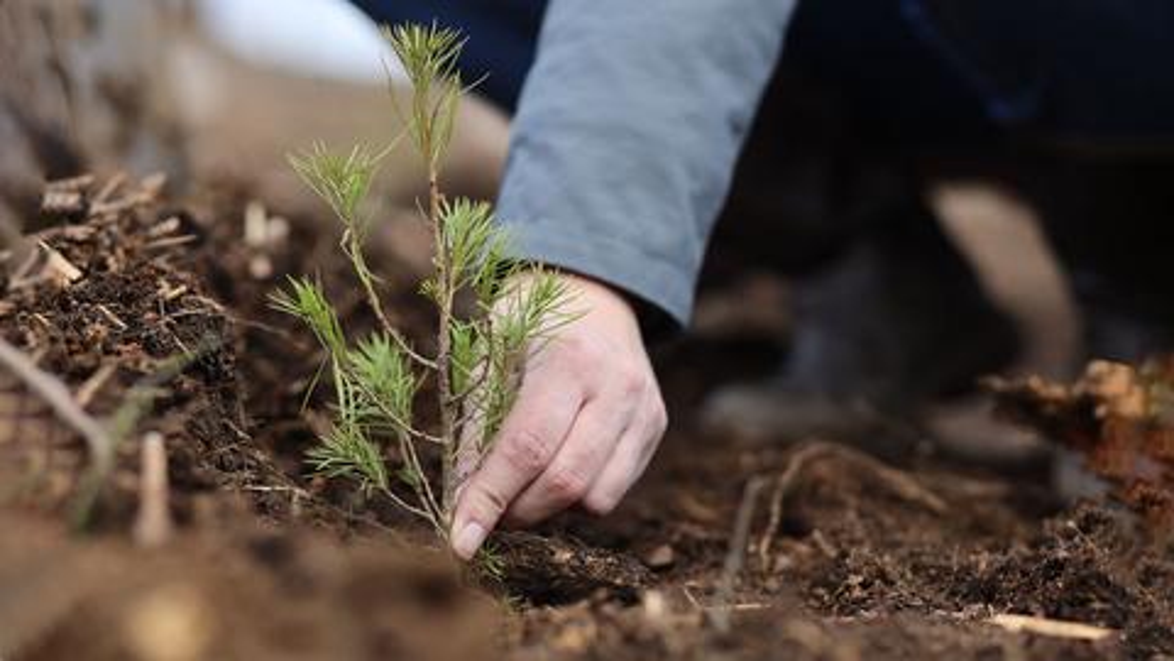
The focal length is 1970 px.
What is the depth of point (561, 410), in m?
0.872
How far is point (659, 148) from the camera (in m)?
0.984
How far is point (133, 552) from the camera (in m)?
0.679
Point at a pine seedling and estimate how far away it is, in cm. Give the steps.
Pixel: (461, 339)
Edge pixels: (421, 515), (431, 25)
Size in the image = sqrt((431 - 421)^2 + (515 - 25)^2) = 490 px
Physical size ≈ 21.0 cm
Depth = focal length * physical size / size in the image = 1970 * 21.0 / 490 = 84.4 cm
